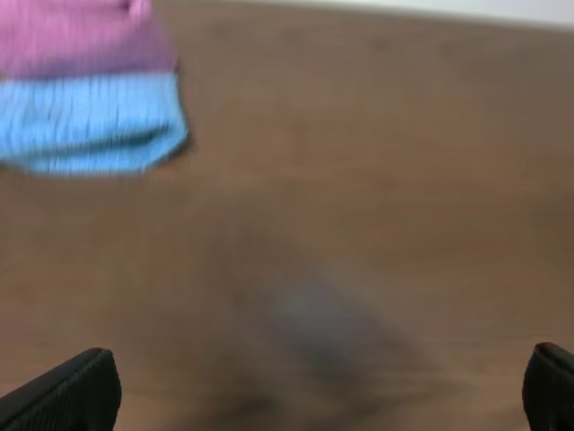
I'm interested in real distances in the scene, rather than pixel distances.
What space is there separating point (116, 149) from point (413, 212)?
25.8cm

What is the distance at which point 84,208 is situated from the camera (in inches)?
14.45

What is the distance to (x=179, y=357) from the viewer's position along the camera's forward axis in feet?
0.96

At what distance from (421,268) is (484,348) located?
7.5cm

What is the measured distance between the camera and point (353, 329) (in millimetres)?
314

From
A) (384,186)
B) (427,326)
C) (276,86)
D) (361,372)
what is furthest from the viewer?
(276,86)

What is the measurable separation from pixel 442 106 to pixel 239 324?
13.95 inches

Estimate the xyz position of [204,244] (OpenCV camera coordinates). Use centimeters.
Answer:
(-6.4, 2.2, 35.2)

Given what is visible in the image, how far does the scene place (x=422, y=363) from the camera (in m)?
0.30

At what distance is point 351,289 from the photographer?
33.5 centimetres

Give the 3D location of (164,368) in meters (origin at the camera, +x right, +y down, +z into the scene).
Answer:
(-0.077, 0.097, 0.287)

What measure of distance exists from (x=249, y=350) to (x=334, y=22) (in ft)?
1.61

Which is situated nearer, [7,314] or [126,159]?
[7,314]

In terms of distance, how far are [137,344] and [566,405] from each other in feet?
0.90

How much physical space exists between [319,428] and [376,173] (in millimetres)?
238

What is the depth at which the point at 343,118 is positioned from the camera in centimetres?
47.5

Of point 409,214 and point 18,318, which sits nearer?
point 18,318

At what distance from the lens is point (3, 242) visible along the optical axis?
0.34 metres

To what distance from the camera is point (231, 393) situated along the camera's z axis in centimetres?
28.0

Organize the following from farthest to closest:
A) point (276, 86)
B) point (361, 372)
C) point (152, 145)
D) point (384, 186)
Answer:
1. point (276, 86)
2. point (384, 186)
3. point (152, 145)
4. point (361, 372)

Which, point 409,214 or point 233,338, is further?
point 409,214

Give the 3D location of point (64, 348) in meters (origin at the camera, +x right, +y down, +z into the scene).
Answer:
(-0.141, 0.085, 0.291)

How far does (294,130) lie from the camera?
1.491 feet
